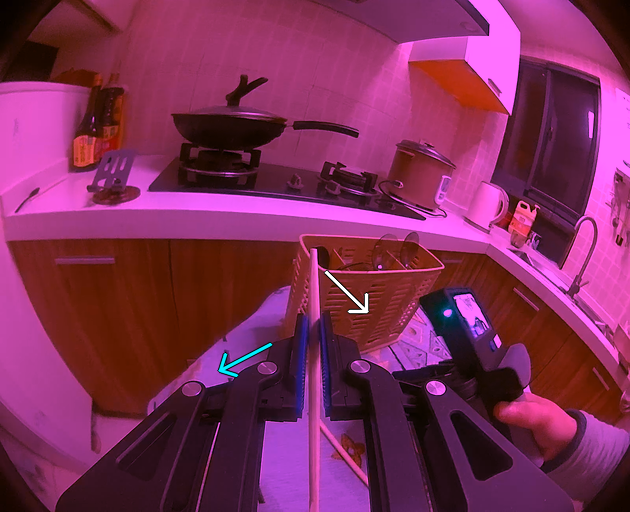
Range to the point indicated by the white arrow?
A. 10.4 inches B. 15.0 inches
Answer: A. 10.4 inches
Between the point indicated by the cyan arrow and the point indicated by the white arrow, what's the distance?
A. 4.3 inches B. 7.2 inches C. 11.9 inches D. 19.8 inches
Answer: B. 7.2 inches
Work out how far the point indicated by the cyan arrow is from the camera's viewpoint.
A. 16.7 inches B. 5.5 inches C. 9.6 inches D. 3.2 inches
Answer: C. 9.6 inches
